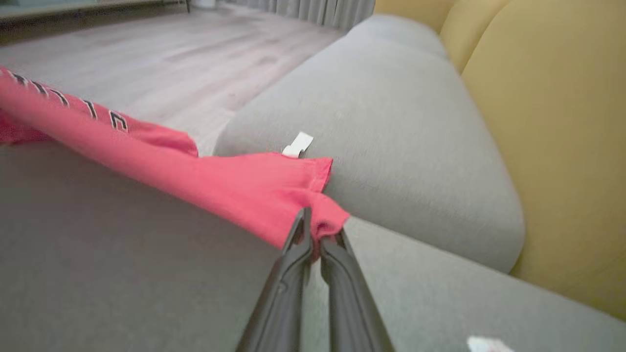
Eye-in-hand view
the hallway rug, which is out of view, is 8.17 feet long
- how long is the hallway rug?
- the hallway rug is 8.17 feet long.
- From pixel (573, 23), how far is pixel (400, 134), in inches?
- roughly 18.9 inches
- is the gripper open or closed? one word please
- closed
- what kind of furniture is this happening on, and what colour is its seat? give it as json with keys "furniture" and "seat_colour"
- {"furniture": "sofa", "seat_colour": "grey"}
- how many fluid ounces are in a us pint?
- there are 16 fluid ounces in a us pint.
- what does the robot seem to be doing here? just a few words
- picking up a piece of clothing
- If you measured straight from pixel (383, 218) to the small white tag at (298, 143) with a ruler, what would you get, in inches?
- roughly 7.1 inches
